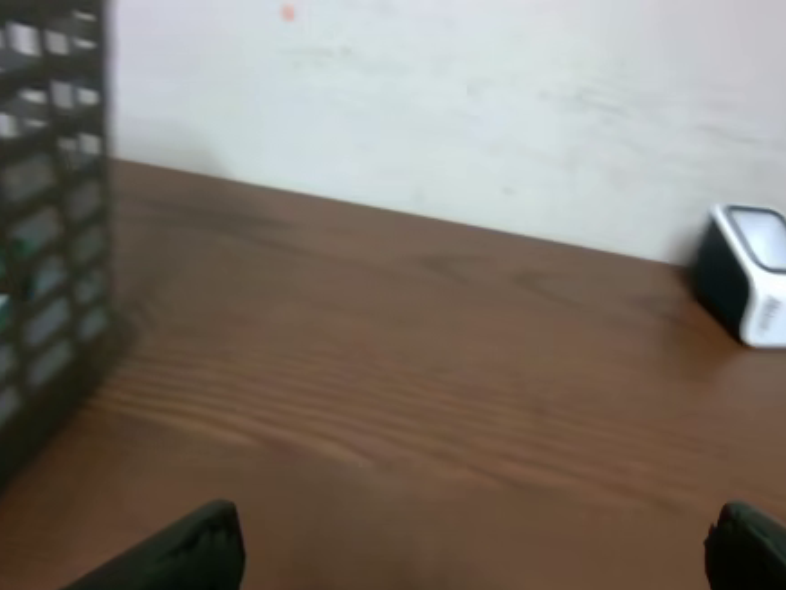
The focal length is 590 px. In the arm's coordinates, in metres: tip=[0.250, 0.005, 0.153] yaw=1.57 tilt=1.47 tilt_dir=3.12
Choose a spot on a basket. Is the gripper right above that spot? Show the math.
Basket: at (0, 188)
Where the gripper would land: below the picture
Error right in the picture ~ -0.172 m
Error up in the picture ~ 0.147 m
Picture right, in the arm's axes = (cos(yaw), sin(yaw)) = (cos(1.57), sin(1.57)) = (0.001, 1.000)
Picture up, in the arm's axes = (-sin(yaw), cos(yaw)) = (-1.000, 0.001)
Move = error right * picture right + error up * picture up = -0.172 * (0.001, 1.000) + 0.147 * (-1.000, 0.001) = (-0.147, -0.172) m
Target = tip + move = (0.250, 0.005) + (-0.147, -0.172) = (0.103, -0.167) m
Length of the move = sqrt((-0.147)**2 + (-0.172)**2) = 0.226 m
Lined up (within 0.02 m)? 0.226 >= 0.02, so no
